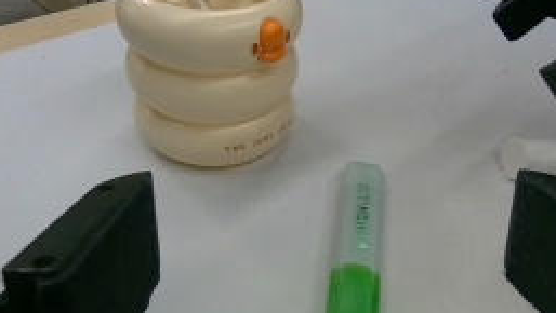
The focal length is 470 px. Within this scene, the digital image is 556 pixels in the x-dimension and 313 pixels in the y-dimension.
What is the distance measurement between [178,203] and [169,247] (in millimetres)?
32

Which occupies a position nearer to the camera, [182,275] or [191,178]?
[182,275]

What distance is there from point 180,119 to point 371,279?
0.446 ft

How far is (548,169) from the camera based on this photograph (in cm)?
28.4

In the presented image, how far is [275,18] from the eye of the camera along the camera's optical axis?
244 mm

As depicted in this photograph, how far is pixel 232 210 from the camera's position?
26.8cm

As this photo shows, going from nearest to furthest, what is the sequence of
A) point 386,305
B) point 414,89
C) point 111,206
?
point 111,206 → point 386,305 → point 414,89

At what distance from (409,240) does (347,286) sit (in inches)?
2.30

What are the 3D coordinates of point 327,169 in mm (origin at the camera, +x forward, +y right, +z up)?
(299, 32, -8)

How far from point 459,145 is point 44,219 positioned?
0.266 metres

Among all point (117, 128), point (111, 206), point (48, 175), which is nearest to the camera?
point (111, 206)

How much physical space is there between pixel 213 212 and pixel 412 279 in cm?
11.3

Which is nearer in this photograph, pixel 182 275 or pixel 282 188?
pixel 182 275

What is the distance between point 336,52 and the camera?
0.420 metres

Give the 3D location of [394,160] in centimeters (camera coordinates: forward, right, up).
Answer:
(30.9, 7.8, -0.3)

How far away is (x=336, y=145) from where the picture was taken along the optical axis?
31.8 centimetres

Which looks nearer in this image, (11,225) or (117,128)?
(11,225)

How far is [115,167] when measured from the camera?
0.955 ft

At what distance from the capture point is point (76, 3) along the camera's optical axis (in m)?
1.692

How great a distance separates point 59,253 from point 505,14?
28.3 centimetres

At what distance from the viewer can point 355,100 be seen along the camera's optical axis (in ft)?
1.193

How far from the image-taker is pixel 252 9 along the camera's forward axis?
238 mm

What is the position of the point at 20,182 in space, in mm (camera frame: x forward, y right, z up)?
(278, -149, -15)
